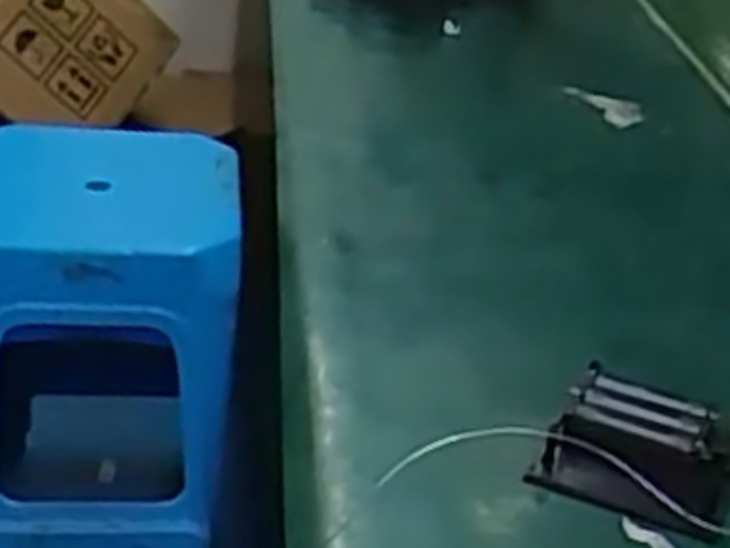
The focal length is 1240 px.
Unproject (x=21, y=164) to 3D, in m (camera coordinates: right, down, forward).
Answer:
(-0.371, -0.118, 1.365)

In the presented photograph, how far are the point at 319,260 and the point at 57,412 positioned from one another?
1.08m

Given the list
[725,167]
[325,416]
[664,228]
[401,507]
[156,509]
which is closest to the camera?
[401,507]

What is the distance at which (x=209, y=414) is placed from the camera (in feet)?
4.14

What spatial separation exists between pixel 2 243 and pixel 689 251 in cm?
69.9

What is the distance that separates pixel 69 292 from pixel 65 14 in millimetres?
767

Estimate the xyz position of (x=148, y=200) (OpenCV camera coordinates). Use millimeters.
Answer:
(-228, -77, 1323)

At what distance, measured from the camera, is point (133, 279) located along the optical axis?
3.903 feet

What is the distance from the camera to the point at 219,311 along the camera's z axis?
1228mm

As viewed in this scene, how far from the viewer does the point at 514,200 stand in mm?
754

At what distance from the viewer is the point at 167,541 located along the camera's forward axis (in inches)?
51.03

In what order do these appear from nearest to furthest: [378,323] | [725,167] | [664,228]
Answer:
[378,323] < [664,228] < [725,167]

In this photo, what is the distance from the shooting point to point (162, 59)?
6.167ft

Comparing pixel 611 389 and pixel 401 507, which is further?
pixel 611 389

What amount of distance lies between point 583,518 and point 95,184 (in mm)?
924

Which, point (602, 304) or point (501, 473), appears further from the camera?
point (602, 304)

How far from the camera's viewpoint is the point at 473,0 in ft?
3.60

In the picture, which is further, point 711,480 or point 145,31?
point 145,31

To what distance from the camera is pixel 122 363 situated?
1.61m

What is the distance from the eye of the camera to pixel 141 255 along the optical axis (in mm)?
1192

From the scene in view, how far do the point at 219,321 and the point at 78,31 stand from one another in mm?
765

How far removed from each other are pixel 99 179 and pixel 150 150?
7.5cm

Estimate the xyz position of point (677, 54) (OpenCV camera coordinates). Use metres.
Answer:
(0.264, -0.185, 1.051)
